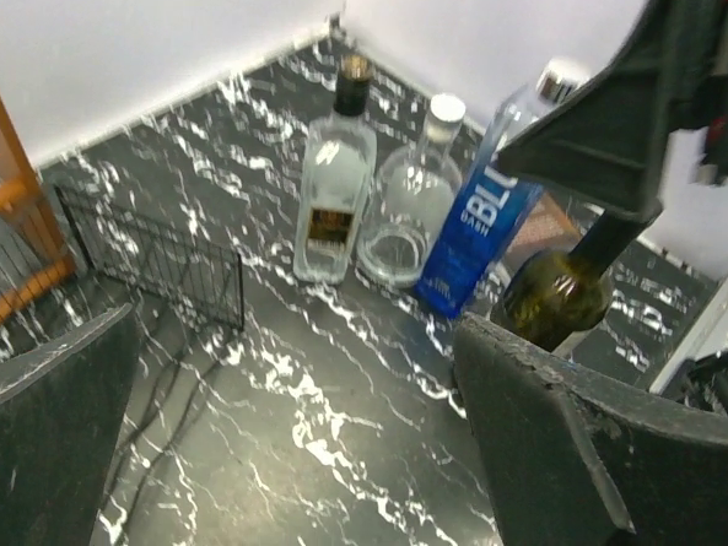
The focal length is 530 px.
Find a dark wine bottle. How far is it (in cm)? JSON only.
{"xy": [554, 303], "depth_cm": 41.2}
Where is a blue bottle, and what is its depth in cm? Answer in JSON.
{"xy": [496, 199], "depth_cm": 47.2}
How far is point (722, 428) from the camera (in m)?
0.070
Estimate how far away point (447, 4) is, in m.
0.812
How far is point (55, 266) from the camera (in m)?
0.589
